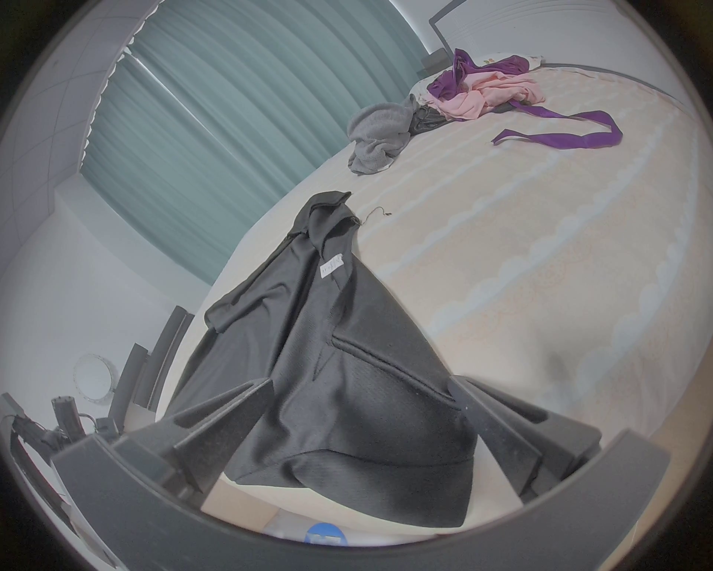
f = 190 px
Can you tell how far the spot at column 354, row 248 is from the camera?
a. 24 centimetres b. 48 centimetres
Answer: a
Which one is closer up, the spot at column 317, row 147 or the spot at column 198, row 231?
a. the spot at column 317, row 147 b. the spot at column 198, row 231
Answer: a
I'd like the distance from the camera to the spot at column 341, row 286.
a. 19 centimetres b. 14 centimetres
Answer: a
